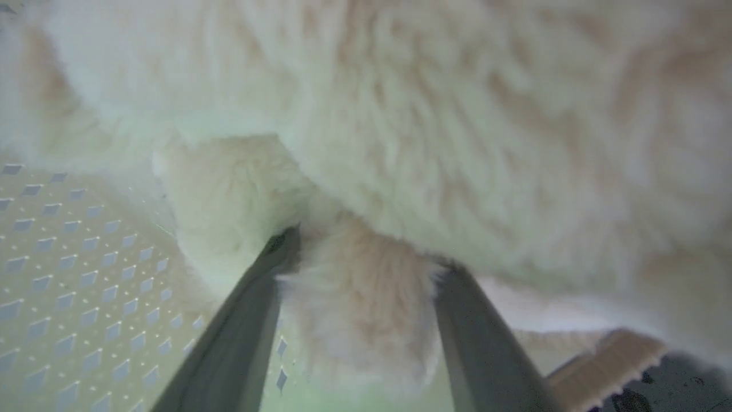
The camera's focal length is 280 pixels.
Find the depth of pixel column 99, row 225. Approx. 0.15 m.
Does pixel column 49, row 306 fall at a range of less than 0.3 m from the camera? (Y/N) Y.
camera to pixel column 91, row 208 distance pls Approx. 0.15 m.
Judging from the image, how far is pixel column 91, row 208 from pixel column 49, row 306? Approx. 0.05 m.
